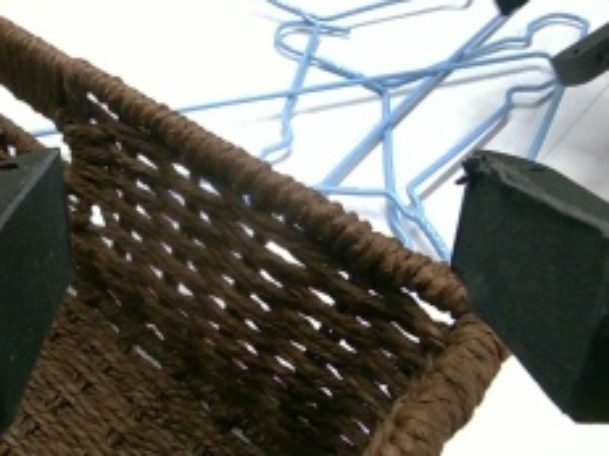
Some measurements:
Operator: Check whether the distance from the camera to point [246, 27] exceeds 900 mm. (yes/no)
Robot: No.
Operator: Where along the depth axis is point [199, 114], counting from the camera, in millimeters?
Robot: 356 mm.
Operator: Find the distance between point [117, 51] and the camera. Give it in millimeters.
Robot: 393 mm.
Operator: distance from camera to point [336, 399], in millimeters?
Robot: 165 mm.
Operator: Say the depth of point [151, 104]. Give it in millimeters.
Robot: 164 mm.
